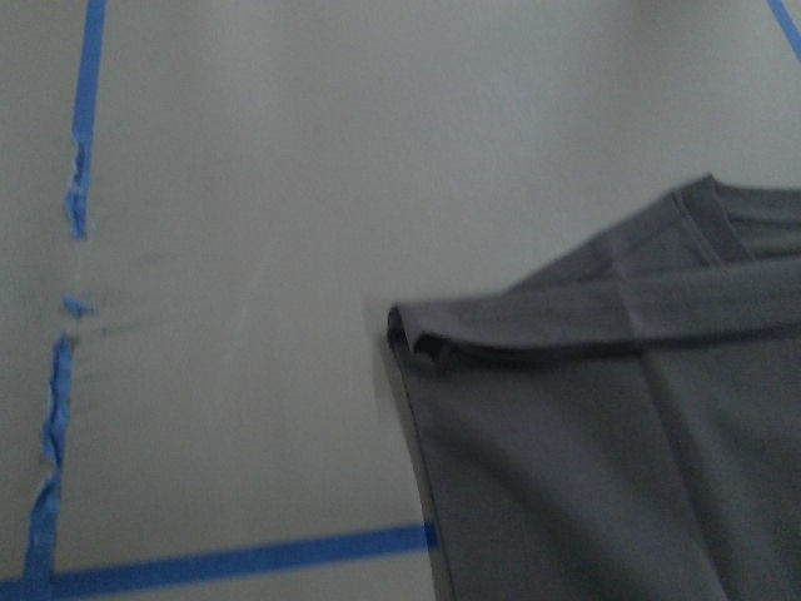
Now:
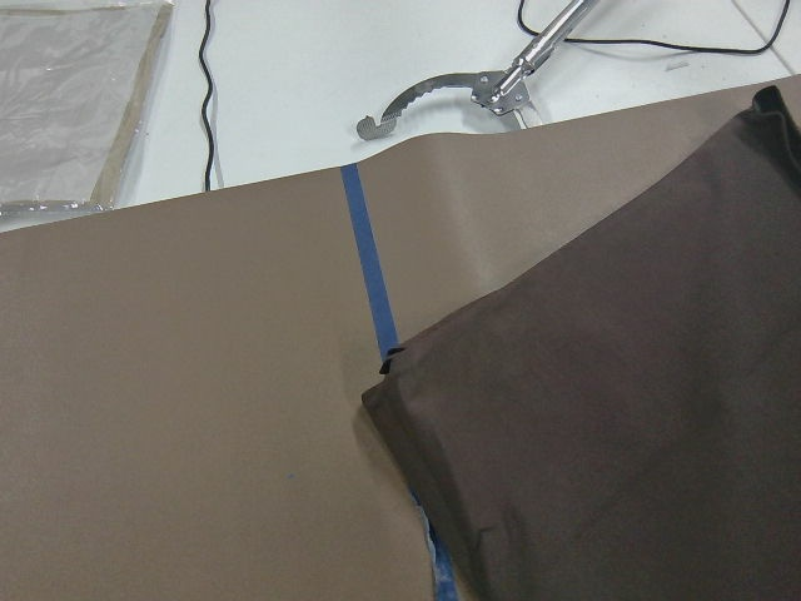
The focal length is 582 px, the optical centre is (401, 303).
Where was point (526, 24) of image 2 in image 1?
out of view
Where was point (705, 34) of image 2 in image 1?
out of view
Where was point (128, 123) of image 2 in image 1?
out of view
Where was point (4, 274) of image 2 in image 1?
out of view
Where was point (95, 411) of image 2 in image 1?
out of view
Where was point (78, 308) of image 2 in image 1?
out of view
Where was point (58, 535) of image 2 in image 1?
out of view
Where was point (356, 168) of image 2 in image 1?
out of view
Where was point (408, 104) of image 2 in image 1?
out of view
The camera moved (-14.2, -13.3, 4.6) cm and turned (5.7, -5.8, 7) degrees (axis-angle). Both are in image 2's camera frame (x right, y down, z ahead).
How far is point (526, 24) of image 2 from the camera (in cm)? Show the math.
In image 1: out of view, so can't triangulate
Depth by eye ≈ 57.1 cm
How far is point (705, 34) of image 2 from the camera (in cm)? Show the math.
In image 1: out of view, so can't triangulate
Depth by eye ≈ 54.9 cm
